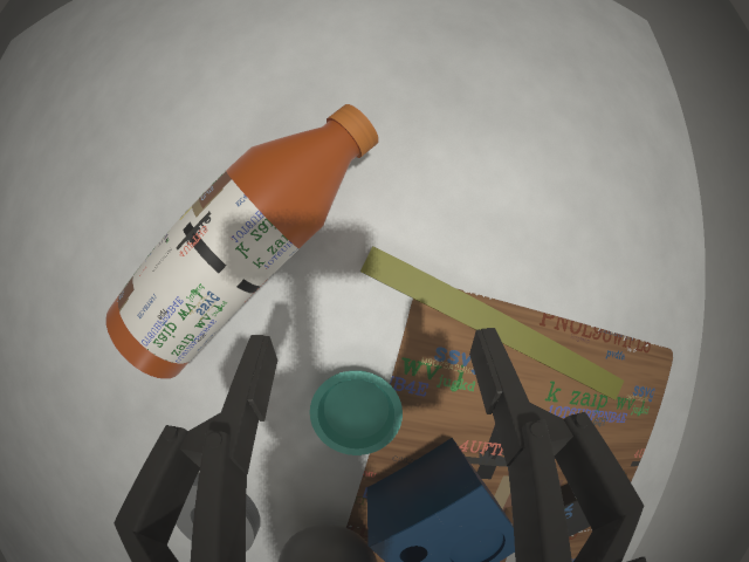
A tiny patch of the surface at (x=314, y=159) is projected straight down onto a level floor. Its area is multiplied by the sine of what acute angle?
around 58 deg

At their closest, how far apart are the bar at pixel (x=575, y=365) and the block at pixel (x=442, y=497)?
around 7.1 cm

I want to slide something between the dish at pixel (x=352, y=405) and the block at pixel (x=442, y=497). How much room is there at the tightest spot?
around 2.6 cm

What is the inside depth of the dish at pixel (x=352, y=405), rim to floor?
around 0.9 cm

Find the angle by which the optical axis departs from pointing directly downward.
around 3 deg

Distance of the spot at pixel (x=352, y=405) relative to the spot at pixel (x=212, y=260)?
around 11.9 cm

